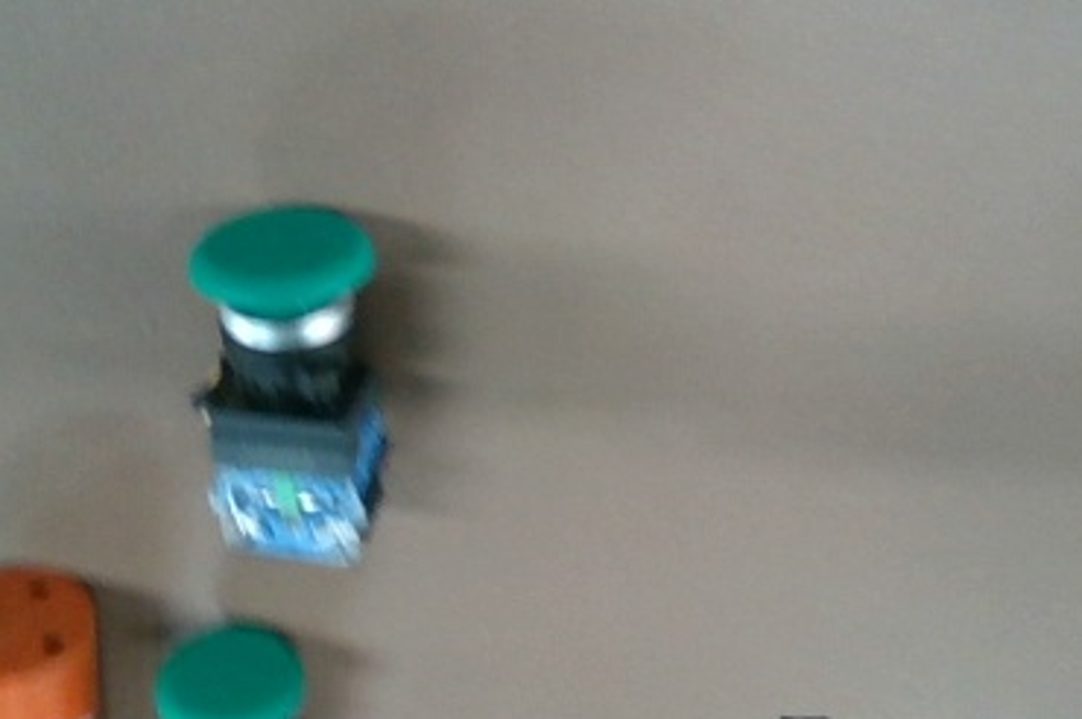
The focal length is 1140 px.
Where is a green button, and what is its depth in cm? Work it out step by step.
Pixel: (273, 264)
Edge pixels: (191, 264), (375, 264)
Span in the image = 375 - 191 = 184 px
Physical span ≈ 3.9 cm
Distance = focal length × physical span / span in the image = 1140 × 3.9 / 184 = 24.2 cm
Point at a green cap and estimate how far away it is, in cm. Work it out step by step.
Pixel: (229, 688)
Edge pixels: (159, 685), (305, 685)
Span in the image = 305 - 159 = 146 px
Physical span ≈ 3.8 cm
Distance = focal length × physical span / span in the image = 1140 × 3.8 / 146 = 29.7 cm
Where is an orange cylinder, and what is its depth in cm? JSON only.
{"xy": [1, 644], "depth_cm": 29.3}
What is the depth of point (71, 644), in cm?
29.6
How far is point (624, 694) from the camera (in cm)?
31.2
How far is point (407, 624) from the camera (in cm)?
31.0
